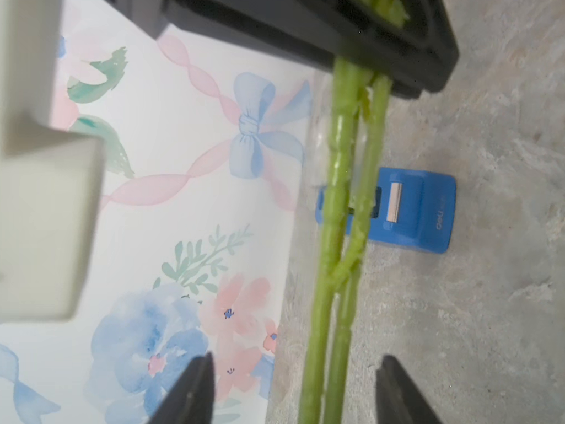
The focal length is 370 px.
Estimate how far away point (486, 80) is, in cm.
25.2
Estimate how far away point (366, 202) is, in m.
0.100
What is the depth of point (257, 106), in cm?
53.2
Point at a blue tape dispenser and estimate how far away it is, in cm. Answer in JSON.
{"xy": [413, 213], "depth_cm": 24.6}
